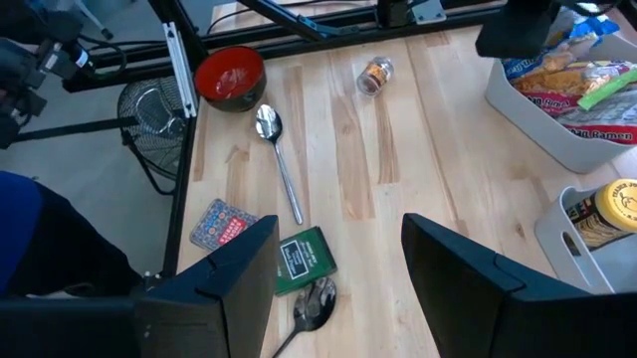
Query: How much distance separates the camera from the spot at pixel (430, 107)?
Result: 49.9 centimeters
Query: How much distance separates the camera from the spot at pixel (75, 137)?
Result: 174.5 centimeters
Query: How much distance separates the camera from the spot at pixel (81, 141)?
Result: 172.2 centimeters
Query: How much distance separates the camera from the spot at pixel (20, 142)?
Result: 178.8 centimeters
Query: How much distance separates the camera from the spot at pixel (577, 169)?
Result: 41.0 centimeters
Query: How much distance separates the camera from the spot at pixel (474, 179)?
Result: 43.5 centimeters
